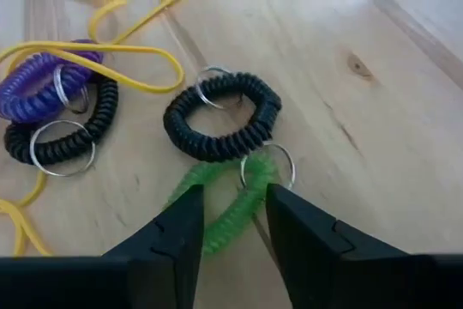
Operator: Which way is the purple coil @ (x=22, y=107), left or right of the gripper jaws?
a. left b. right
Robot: a. left
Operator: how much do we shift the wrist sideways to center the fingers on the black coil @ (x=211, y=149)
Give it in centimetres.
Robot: left: 1.2cm
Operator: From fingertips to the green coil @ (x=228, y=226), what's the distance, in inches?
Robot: 0.4in
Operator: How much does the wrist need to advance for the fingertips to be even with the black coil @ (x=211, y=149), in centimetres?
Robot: 1.3cm
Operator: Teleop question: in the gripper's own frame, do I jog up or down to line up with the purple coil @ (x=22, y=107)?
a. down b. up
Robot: b. up
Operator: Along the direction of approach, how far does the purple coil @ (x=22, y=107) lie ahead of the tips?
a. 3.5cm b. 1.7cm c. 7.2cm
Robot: b. 1.7cm
